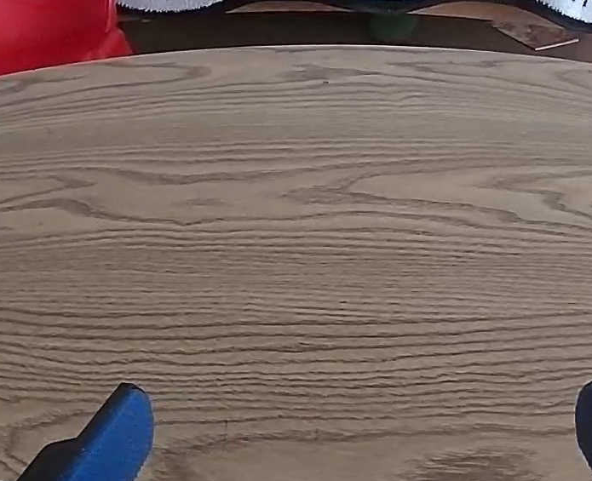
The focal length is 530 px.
If you measured straight from pixel (189, 239) to pixel (232, 385) with a ruler, what would you get (cm)? 9.9
If you measured straight from pixel (166, 203) to pixel (336, 305) with a ruler, what would you get (cm)? 12.9
If you measured straight from pixel (281, 10) to pixel (147, 263) with a ruler, what would you get (cm)? 84.0
Let me know the depth of pixel (232, 385). Use cm. 23.2
Compare the depth of pixel (281, 10) and pixel (189, 239). Which is farther? pixel (281, 10)
Where along the depth axis is pixel (166, 203), counting from the camera (cm)? 32.0
